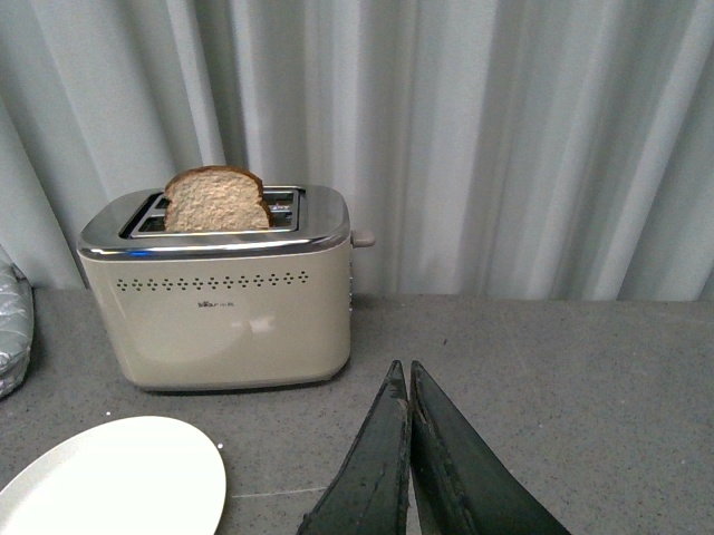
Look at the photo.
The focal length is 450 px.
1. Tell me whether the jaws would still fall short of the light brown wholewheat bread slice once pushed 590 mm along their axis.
no
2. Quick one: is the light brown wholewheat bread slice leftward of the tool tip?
yes
